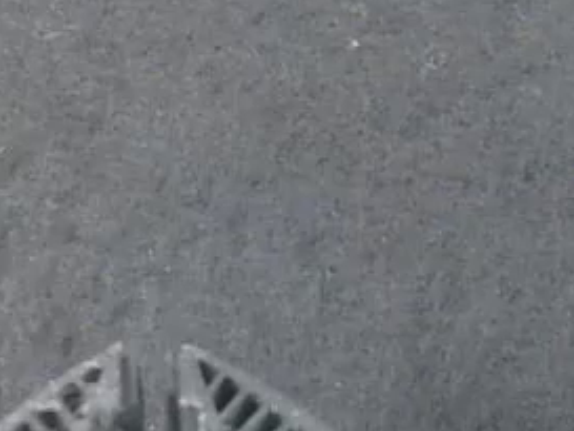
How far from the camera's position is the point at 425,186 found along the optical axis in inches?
8.31

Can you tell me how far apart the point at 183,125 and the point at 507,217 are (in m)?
0.074

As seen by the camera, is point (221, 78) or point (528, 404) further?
point (221, 78)

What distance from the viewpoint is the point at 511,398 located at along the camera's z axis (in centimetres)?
18.9

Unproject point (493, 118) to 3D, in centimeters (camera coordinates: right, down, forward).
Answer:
(4.6, -2.2, 22.0)

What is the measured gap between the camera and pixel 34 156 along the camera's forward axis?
0.698 feet

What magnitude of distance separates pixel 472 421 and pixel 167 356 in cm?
6.1

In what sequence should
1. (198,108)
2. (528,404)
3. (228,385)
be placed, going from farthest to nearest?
1. (198,108)
2. (528,404)
3. (228,385)

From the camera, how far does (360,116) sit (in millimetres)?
219

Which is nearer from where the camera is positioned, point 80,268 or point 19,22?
point 80,268

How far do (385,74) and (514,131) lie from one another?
32 mm

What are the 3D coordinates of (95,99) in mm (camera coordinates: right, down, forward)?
(-45, -27, 221)

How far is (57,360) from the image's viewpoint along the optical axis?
19.0cm

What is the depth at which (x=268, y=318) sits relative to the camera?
195mm

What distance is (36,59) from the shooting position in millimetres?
226

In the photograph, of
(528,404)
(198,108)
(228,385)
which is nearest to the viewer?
(228,385)

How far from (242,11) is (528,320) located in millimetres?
100

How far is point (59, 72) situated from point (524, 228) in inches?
4.40

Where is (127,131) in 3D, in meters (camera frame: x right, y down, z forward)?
(-0.037, -0.019, 0.217)

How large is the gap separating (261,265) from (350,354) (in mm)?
26

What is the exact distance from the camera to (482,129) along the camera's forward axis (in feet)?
0.716

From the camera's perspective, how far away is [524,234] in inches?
8.11
